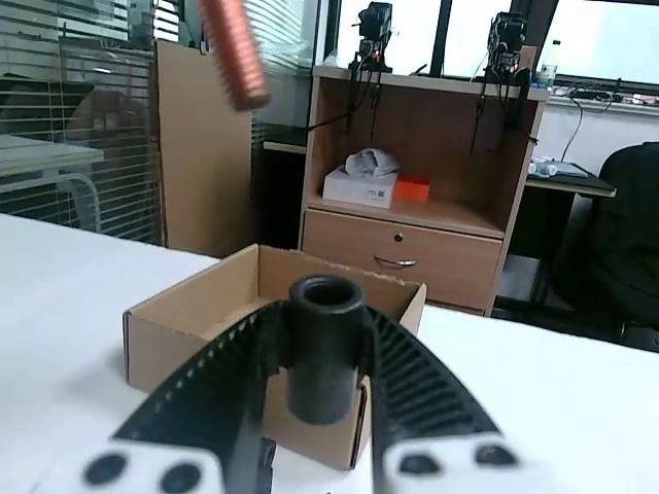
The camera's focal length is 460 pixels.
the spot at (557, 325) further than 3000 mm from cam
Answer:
no
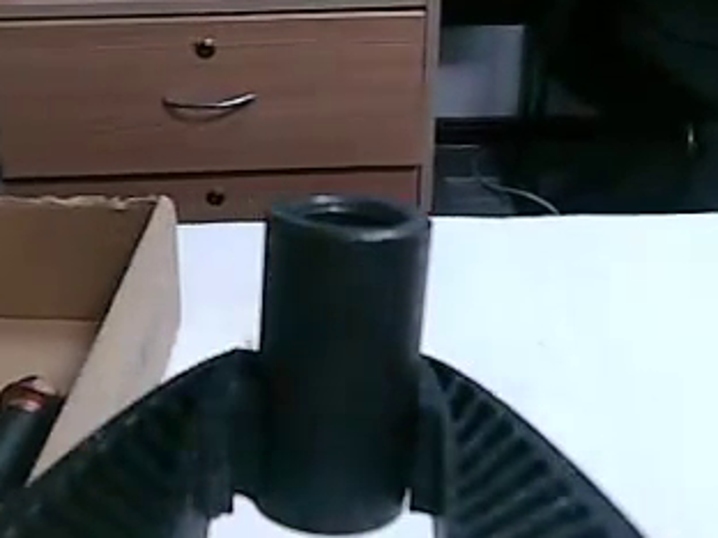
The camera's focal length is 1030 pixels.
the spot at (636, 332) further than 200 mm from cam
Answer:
yes
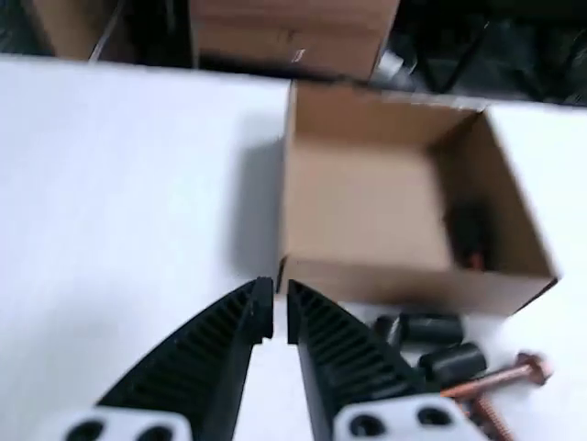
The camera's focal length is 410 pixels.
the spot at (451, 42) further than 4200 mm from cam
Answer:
no
